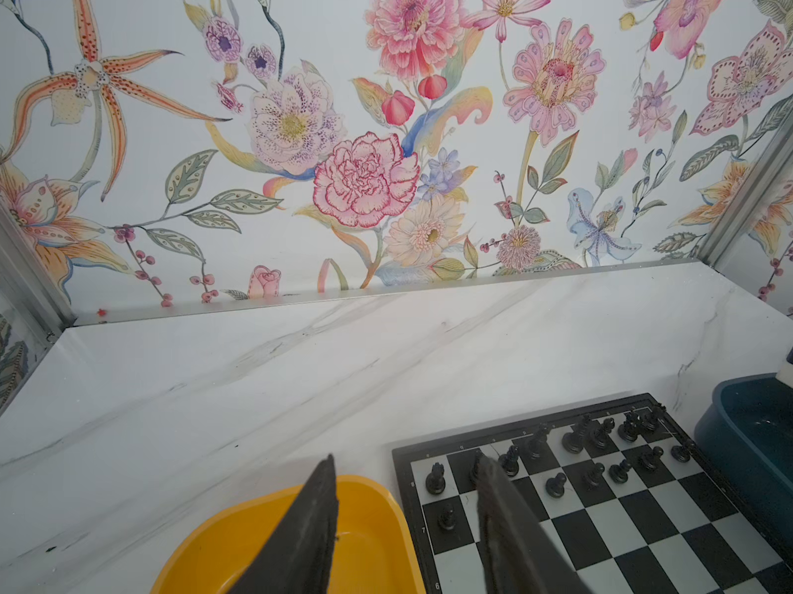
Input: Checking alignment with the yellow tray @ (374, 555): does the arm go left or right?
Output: Left, as far as I can tell.
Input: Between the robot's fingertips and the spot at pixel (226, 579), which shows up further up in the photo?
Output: In the photo, the robot's fingertips appear further up.
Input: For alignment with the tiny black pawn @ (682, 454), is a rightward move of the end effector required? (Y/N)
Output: Y
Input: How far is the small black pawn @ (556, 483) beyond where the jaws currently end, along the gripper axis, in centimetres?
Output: It's 13.1 cm.
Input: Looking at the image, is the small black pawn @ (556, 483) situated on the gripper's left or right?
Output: Right, I think.
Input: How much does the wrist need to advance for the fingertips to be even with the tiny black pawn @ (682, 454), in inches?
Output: 6.6 in ahead.
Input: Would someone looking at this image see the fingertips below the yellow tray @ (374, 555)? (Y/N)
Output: N.
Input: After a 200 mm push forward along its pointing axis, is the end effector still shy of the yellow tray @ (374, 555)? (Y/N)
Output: N
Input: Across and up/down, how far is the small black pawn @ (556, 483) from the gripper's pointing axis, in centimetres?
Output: Move the gripper 13.6 cm to the right and 19.3 cm down.
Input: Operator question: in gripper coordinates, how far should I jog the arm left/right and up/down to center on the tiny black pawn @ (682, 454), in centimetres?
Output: In the tool frame, pointing the fingers straight at the tiny black pawn @ (682, 454) calls for a shift of 28.3 cm to the right and 20.7 cm down.
